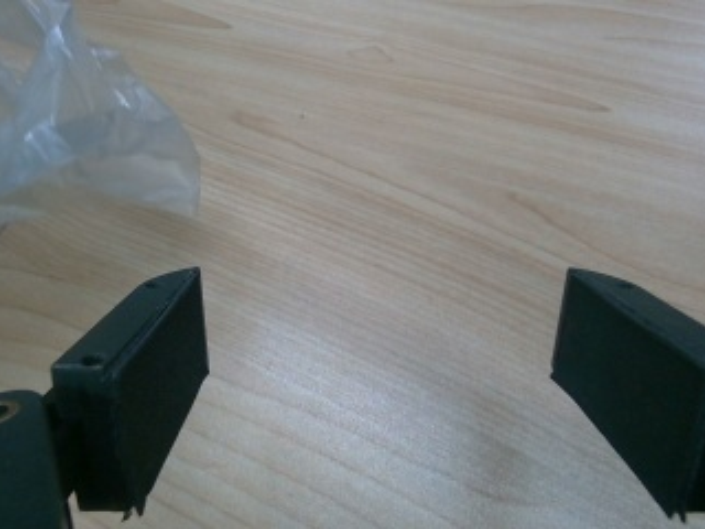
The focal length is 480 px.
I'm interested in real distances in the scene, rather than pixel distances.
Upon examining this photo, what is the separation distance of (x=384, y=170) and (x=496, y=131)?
4.9 centimetres

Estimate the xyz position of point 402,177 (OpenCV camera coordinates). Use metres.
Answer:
(0.018, -0.033, 0.180)

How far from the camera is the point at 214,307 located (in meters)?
0.16

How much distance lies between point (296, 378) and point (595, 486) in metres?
0.09

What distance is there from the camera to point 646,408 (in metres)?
0.07

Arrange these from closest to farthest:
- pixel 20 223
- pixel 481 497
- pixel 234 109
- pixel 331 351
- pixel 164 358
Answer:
pixel 164 358, pixel 481 497, pixel 331 351, pixel 20 223, pixel 234 109

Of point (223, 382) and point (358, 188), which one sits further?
point (358, 188)

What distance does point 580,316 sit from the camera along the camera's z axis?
8.9 centimetres

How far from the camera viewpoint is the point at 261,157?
0.617 ft

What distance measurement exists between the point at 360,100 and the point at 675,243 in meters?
0.13

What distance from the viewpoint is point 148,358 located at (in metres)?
0.07

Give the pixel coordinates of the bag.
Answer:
(18, 133)

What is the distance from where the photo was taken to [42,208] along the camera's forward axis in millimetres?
179

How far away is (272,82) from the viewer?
0.21 meters

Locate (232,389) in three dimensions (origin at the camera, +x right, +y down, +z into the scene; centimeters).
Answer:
(-3.6, 3.7, 14.2)

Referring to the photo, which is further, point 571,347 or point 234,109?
point 234,109

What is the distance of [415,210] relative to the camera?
0.565 feet

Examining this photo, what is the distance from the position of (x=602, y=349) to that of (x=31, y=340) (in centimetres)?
16.3
